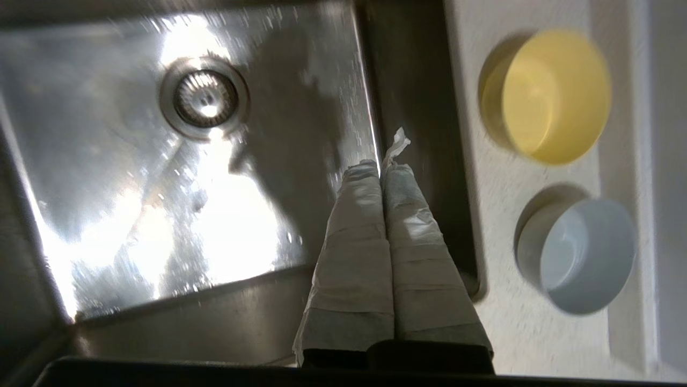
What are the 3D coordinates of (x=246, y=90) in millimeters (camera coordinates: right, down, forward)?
(-140, -148, 488)

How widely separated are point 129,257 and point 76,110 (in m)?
0.20

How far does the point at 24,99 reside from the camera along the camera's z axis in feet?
1.36

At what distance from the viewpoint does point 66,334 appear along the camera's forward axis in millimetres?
447

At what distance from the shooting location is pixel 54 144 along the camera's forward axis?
431 millimetres

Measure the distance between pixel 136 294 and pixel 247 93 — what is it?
320 mm

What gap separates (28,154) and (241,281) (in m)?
0.31

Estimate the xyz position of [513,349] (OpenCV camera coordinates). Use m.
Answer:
(0.182, 0.167, 0.372)

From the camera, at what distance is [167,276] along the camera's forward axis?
483mm

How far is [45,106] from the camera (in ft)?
1.39

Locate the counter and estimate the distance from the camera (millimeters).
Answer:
(499, 214), 359 millimeters

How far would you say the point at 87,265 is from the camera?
456 mm

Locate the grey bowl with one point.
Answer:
(585, 255)

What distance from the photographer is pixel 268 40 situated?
19.17 inches

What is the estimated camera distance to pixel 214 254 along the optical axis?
0.50m

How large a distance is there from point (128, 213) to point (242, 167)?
0.532 ft

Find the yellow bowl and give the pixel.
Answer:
(552, 97)
